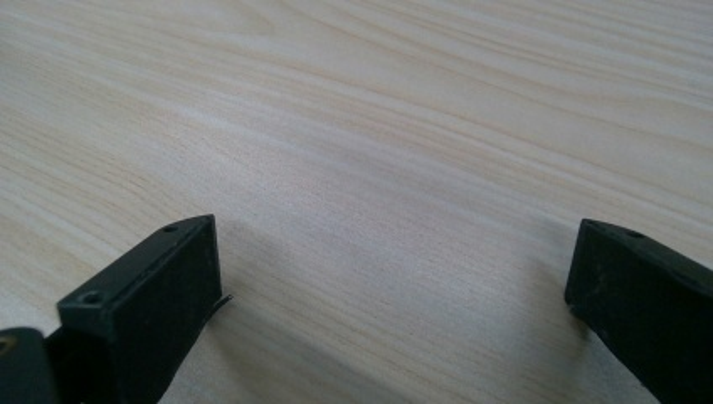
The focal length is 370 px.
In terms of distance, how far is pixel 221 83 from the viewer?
0.431 ft

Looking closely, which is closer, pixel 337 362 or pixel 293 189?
pixel 337 362

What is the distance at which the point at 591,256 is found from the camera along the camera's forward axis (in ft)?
0.251

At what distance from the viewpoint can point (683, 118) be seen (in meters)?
0.122

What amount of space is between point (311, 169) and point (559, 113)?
0.283ft

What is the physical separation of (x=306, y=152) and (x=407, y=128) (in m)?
0.034

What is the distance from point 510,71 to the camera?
0.134 meters

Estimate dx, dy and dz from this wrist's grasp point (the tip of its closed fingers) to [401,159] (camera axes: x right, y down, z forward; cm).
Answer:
(0.6, -2.0, 0.4)

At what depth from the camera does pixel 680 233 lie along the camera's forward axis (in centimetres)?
10.4

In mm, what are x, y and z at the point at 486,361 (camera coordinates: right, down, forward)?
(32, 39, 90)

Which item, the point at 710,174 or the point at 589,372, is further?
the point at 710,174

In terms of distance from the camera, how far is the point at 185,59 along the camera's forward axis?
0.137 m

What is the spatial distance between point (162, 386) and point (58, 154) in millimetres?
98

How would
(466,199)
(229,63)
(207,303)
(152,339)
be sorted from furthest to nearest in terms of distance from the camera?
(229,63), (466,199), (207,303), (152,339)

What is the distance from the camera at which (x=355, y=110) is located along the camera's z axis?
126 millimetres

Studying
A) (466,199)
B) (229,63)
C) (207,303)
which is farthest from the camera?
(229,63)

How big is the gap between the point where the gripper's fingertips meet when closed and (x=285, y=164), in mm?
36

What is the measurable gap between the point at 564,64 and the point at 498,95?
31 millimetres

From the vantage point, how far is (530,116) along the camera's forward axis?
124mm

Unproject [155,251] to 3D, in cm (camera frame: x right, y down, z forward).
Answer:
(-3.4, 0.9, 6.2)

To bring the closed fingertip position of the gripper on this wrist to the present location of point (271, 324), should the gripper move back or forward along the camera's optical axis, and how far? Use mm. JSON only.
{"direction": "back", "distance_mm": 18}

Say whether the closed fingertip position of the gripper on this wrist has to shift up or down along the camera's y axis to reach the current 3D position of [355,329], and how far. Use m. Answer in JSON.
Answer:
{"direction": "down", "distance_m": 0.026}

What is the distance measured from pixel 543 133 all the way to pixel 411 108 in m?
0.045

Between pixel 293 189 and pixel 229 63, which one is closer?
pixel 293 189

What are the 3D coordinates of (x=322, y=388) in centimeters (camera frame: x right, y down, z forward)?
(-0.8, 4.5, 8.7)

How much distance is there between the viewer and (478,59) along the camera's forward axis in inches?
5.37

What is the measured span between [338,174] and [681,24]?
150mm
